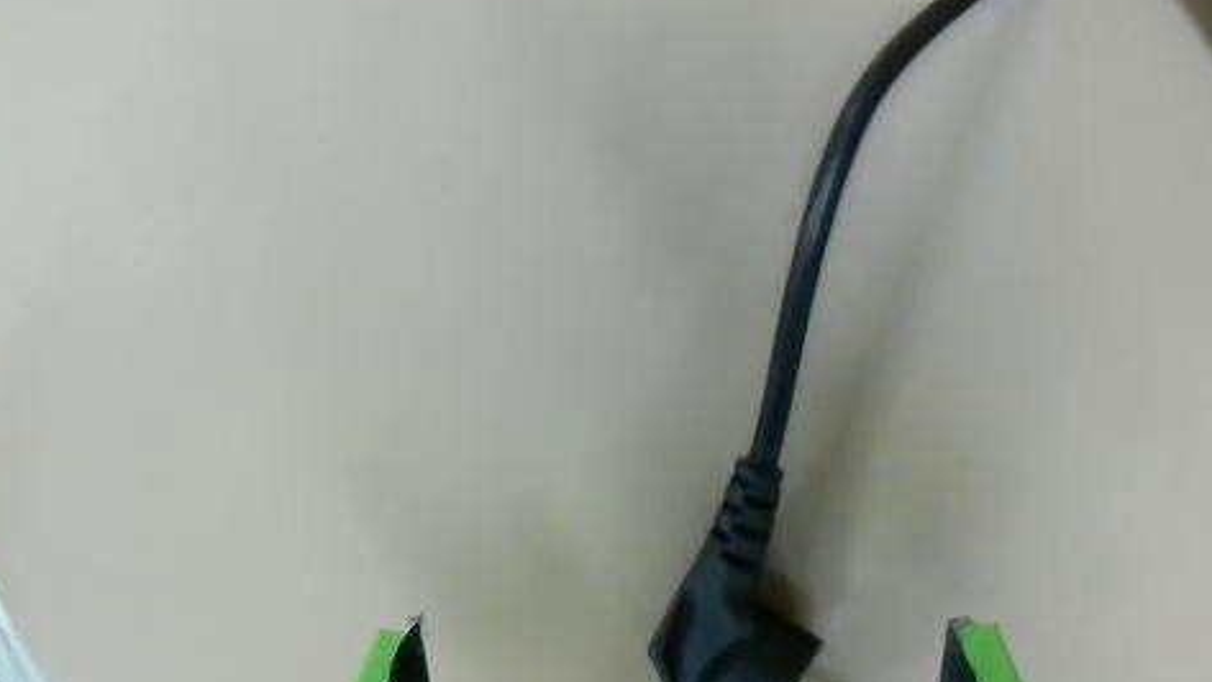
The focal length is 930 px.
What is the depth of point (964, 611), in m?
0.218
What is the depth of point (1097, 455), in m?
0.211
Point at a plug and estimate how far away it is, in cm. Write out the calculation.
Pixel: (731, 662)
Opposite edges: (651, 661), (786, 620)
Size in the image = sqrt((786 - 651)^2 + (661 - 620)^2) = 141 px
Actual size ≈ 3.2 cm
Depth = focal length * actual size / size in the image = 930 * 3.2 / 141 = 21.1 cm
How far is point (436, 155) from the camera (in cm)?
22.4
